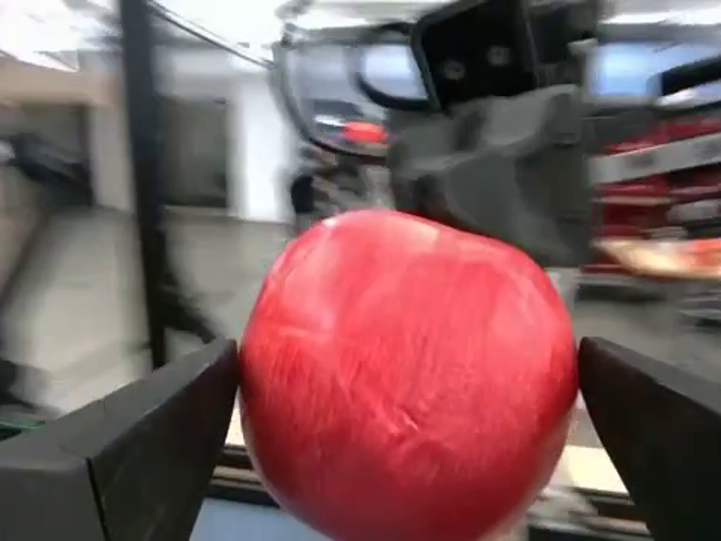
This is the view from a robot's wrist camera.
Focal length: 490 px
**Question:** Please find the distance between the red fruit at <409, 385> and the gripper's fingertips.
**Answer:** Approximately 0.018 meters

